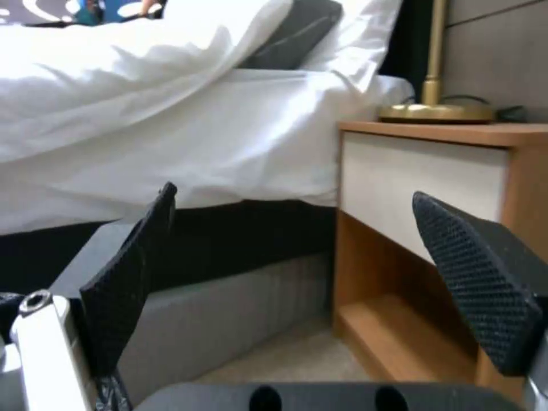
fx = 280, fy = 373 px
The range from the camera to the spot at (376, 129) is 53.4 cm.
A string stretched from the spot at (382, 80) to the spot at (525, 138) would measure 44.4 cm.
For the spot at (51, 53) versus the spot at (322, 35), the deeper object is the spot at (322, 35).
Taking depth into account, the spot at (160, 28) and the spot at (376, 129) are 41.3 cm apart.
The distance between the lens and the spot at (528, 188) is 34.2 cm.
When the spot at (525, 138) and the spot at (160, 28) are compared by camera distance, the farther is the spot at (160, 28).
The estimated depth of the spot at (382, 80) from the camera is 73.0 cm.
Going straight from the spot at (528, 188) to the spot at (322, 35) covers 54.6 cm.
